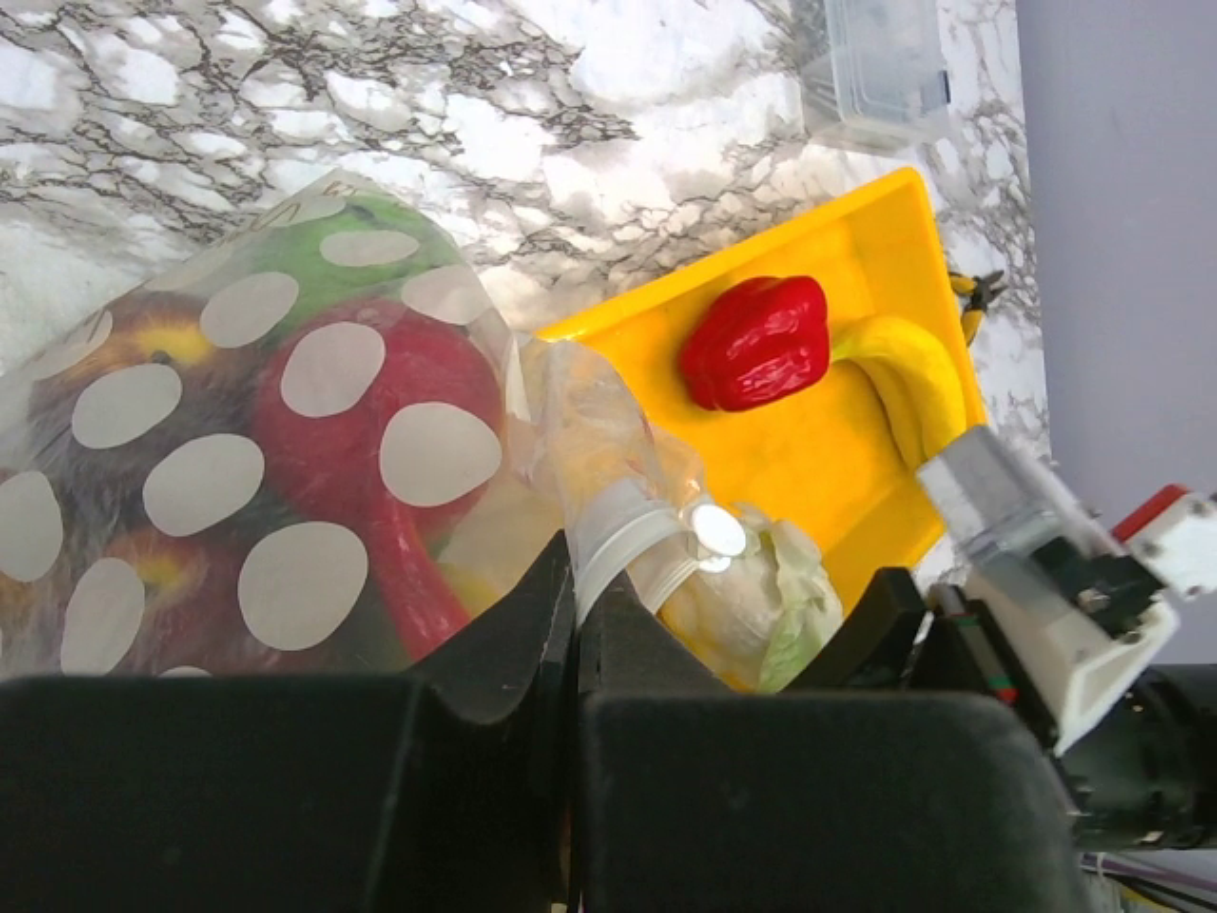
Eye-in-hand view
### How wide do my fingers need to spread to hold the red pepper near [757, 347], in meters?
The red pepper near [757, 347]: about 0.087 meters.

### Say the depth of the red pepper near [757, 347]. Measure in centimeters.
Maybe 42.3 centimeters.

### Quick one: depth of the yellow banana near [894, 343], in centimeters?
That's 50.1 centimeters.

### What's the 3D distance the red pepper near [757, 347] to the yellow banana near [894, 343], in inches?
Best guess: 5.3 inches.

